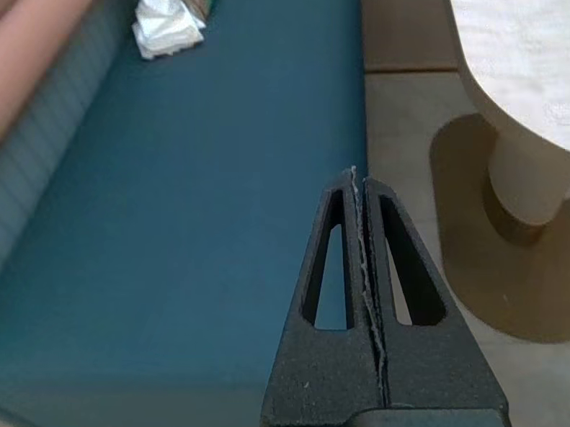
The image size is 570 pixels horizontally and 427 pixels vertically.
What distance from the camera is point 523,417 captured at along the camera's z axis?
87.6 cm

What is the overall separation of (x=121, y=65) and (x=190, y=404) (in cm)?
68.2

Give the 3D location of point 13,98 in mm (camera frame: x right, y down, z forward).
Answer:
(-376, -160, 667)

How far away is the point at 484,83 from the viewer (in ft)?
1.193

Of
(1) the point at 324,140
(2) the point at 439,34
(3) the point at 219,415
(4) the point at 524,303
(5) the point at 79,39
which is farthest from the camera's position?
(2) the point at 439,34

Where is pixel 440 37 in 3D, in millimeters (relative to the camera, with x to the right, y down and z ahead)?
(501, -568, 1470)

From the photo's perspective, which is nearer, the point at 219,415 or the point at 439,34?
the point at 219,415

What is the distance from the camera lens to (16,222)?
0.712m

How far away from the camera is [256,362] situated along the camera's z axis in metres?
0.549

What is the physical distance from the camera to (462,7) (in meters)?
0.438

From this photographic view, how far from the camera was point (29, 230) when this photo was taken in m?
0.722

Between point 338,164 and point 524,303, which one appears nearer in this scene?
point 338,164

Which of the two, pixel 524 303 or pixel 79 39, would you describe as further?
pixel 524 303

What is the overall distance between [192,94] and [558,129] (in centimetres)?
67.7

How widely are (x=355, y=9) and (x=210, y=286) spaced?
2.366 ft

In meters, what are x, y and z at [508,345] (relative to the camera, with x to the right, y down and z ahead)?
(0.470, 0.277, 0.962)

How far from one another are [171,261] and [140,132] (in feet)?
0.942

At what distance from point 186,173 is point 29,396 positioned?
0.373 metres

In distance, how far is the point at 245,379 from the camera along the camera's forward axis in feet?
1.796

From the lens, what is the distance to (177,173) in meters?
0.750

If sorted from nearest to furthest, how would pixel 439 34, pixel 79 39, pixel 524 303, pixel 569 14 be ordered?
pixel 569 14 < pixel 79 39 < pixel 524 303 < pixel 439 34

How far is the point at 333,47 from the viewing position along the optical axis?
91.1 cm

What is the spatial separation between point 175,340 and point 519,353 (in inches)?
28.90
